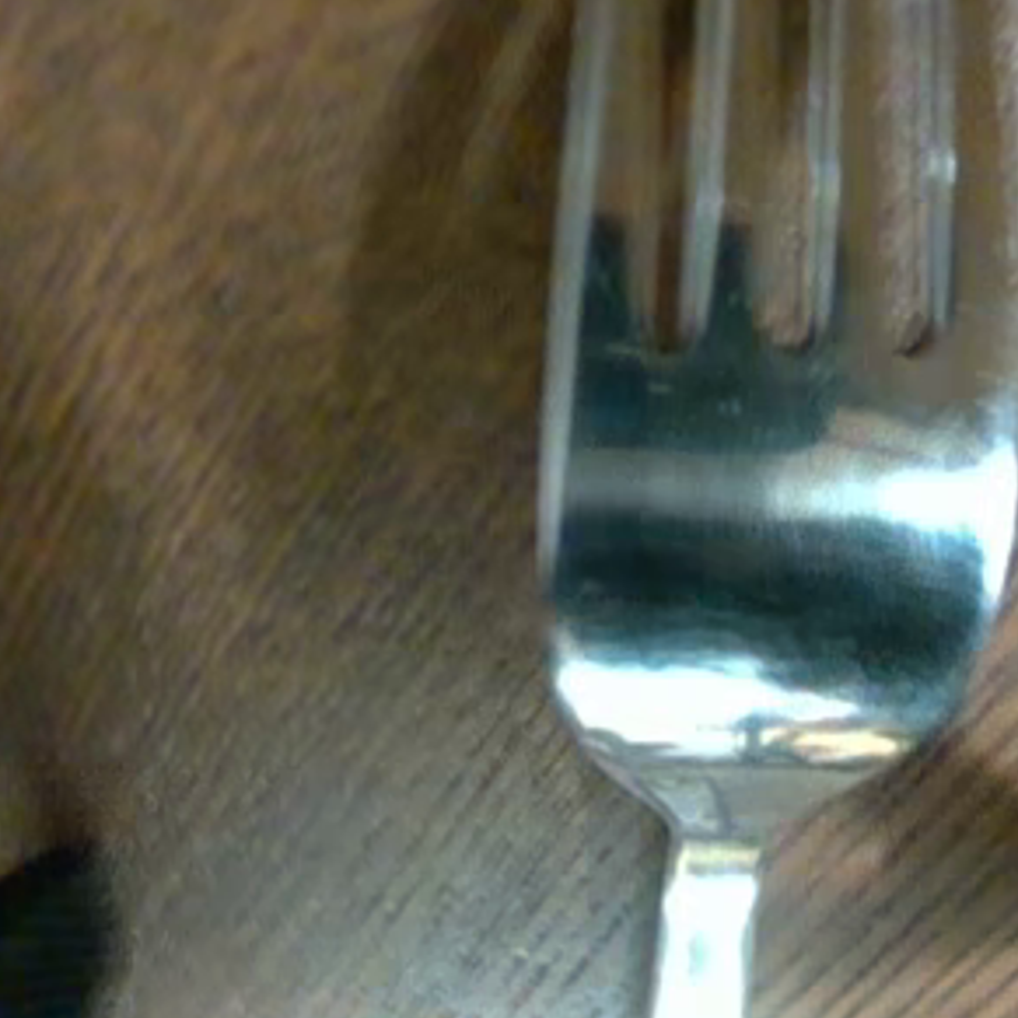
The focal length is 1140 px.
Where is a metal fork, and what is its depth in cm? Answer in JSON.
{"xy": [781, 456], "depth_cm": 6.5}
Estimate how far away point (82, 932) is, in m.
0.09
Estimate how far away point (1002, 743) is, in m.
0.09
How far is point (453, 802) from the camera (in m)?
0.09
